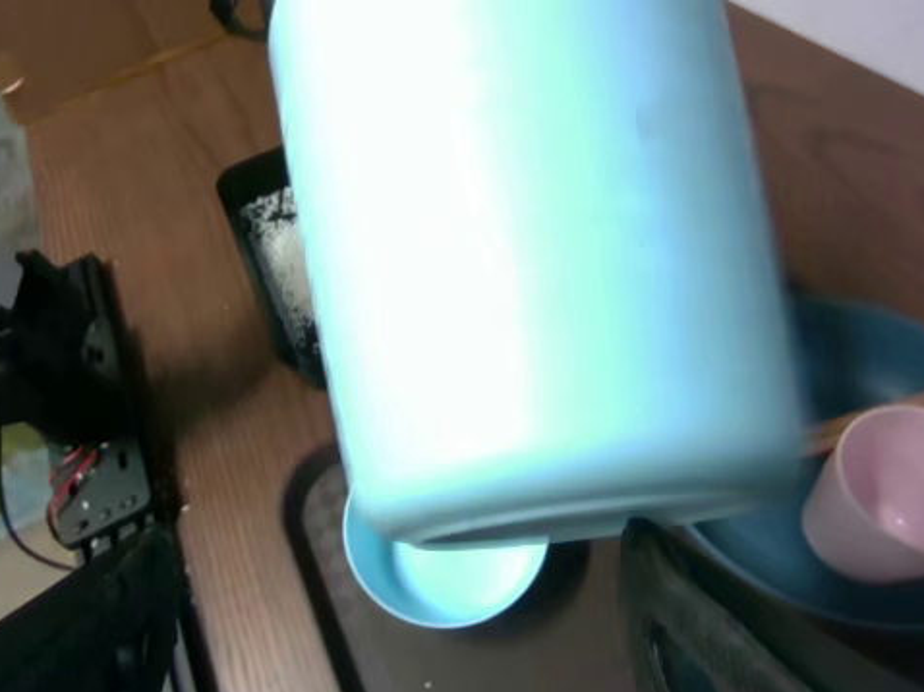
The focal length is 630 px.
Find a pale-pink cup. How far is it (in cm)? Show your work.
Position in the image: (905, 505)
Edges: (904, 406), (904, 578)
Span in pixels = 578 - 406 = 172 px
Actual span: about 8.3 cm
Depth = focal length * actual span / span in pixels = 630 * 8.3 / 172 = 30.4 cm
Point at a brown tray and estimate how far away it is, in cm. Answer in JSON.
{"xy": [549, 648], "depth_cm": 35.6}
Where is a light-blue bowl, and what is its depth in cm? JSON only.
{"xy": [447, 588], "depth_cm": 38.3}
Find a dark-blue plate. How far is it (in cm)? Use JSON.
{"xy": [876, 358], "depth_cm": 39.2}
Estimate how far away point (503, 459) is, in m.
0.080
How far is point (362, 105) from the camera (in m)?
0.093
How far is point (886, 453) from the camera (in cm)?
32.2
